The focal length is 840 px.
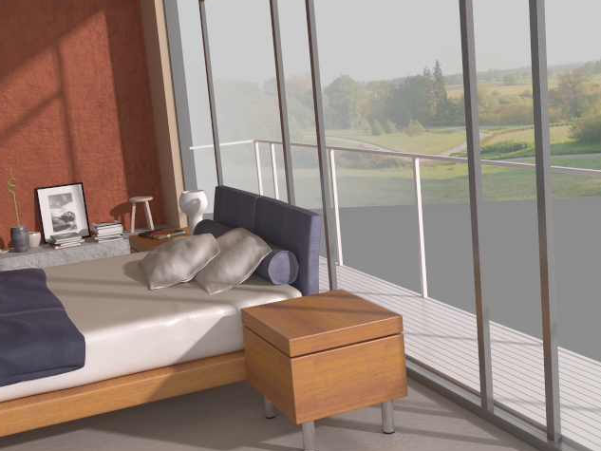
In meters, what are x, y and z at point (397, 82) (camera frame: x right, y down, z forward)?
(2.80, -4.14, 24.30)

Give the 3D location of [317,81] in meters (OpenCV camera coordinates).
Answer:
(0.11, -0.90, 5.25)

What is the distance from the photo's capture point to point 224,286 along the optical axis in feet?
15.0

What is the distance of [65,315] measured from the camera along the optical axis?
4314mm

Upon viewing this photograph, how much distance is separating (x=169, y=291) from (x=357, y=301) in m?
1.12

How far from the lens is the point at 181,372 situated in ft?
13.6

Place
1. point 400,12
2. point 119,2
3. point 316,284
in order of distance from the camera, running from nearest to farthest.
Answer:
point 316,284 → point 119,2 → point 400,12

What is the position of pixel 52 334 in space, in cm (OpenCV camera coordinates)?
(-117, 51, 396)

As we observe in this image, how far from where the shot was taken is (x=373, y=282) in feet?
21.1

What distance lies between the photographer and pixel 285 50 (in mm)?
25039

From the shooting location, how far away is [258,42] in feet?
82.7

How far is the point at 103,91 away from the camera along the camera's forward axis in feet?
27.7

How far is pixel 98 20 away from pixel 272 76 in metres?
17.2

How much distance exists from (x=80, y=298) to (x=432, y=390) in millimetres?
1981

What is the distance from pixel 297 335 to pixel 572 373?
5.04 ft

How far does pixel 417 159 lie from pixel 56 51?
4.24 meters

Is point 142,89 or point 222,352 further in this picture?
point 142,89

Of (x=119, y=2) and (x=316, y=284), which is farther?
(x=119, y=2)

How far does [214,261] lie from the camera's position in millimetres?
4776

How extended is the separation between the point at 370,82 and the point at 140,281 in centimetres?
2030

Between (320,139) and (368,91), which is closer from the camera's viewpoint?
(320,139)

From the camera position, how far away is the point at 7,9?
26.2 feet

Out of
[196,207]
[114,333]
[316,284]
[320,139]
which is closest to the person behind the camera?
[114,333]
